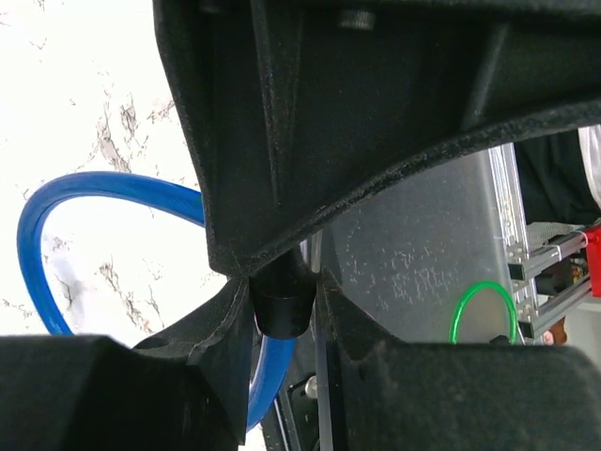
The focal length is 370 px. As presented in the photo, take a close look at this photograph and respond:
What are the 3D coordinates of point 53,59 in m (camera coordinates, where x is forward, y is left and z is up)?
(0.330, 0.226, 0.155)

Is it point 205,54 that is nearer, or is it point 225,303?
point 205,54

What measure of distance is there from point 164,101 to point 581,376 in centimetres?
41.3

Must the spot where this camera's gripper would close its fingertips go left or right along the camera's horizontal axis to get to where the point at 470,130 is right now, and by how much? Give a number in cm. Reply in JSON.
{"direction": "right", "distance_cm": 3.3}

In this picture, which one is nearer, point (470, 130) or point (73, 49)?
point (470, 130)

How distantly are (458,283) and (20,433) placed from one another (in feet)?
2.15

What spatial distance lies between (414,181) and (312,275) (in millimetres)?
489

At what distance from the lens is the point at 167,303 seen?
14.77 inches

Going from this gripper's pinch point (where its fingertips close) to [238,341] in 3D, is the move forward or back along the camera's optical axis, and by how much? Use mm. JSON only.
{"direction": "back", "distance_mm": 58}

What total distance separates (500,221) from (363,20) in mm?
722

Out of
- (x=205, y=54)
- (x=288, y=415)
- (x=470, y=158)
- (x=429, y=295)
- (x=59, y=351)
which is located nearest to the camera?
(x=59, y=351)

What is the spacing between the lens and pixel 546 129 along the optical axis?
5.3 centimetres

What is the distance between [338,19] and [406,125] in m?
0.02

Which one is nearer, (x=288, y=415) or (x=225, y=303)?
(x=225, y=303)

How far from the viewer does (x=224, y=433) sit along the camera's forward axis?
7.7cm

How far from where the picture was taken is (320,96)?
0.07m

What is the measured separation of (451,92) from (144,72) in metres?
0.39

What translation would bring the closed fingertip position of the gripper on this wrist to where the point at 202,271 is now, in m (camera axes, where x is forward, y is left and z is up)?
(0.246, 0.102, -0.025)

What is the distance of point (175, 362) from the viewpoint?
0.05 metres

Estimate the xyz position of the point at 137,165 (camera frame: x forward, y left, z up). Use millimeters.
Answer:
(364, 165, 64)

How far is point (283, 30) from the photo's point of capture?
0.07 m

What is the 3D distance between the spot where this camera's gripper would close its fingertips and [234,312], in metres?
0.06

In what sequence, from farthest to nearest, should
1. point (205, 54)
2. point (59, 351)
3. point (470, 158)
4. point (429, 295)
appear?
1. point (470, 158)
2. point (429, 295)
3. point (205, 54)
4. point (59, 351)

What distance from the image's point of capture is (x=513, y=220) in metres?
0.70

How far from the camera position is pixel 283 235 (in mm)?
94

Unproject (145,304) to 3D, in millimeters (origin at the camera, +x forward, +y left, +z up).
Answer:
(364, 157, -74)

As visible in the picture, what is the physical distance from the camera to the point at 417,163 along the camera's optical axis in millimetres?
65
